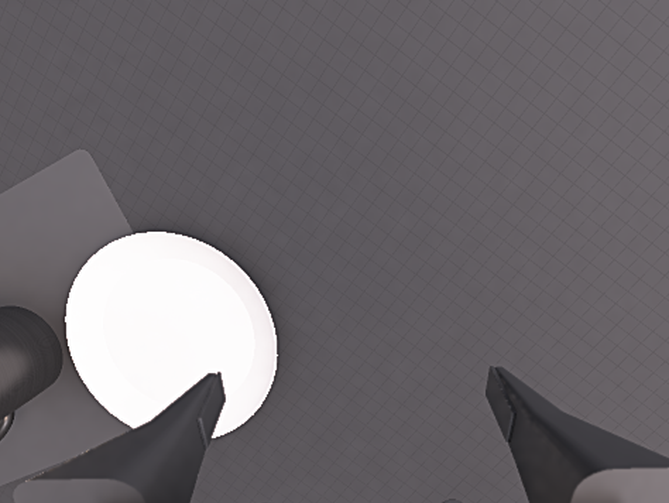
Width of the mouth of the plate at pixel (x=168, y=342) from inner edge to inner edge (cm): 18.2
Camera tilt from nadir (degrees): 13
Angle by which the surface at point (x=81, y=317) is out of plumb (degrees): 58
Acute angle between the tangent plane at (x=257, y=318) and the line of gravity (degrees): 63
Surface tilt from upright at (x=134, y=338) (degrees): 90
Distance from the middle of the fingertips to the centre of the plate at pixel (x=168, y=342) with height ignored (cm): 18.6
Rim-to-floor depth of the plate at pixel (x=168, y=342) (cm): 1.4
